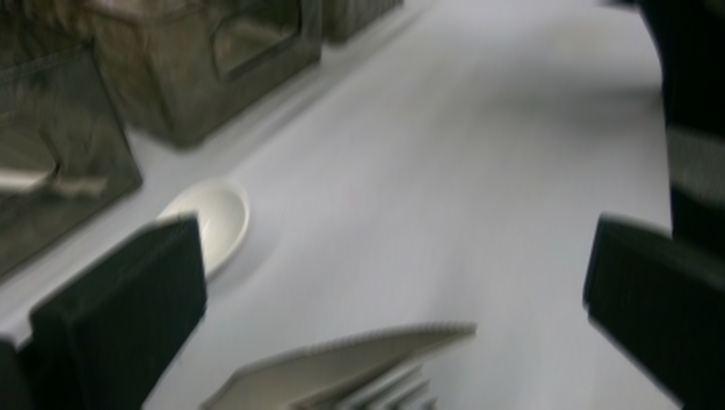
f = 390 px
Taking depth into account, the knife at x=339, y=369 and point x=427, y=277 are 0.060 metres apart.
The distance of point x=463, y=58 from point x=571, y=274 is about 0.225 metres.
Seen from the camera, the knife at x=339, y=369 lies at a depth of 0.150 metres.
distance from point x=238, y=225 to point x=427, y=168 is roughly 0.119 metres
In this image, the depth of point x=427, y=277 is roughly 0.184 metres.
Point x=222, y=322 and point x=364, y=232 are 0.079 metres apart.
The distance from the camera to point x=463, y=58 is 0.345 metres.
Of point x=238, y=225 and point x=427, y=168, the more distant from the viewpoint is point x=427, y=168.
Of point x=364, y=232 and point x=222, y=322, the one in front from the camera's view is point x=222, y=322.
